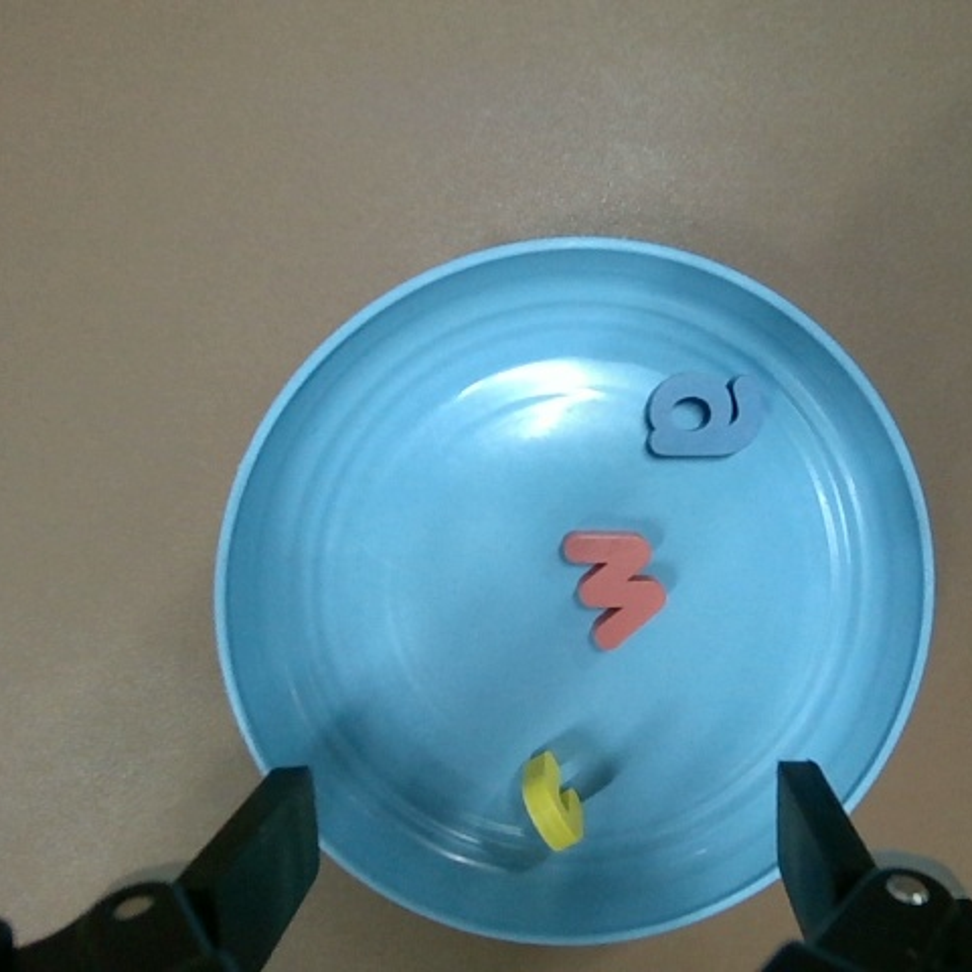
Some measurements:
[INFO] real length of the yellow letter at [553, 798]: 2.7 cm
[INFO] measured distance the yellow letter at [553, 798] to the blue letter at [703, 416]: 11.8 cm
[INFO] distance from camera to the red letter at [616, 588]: 23.0 cm
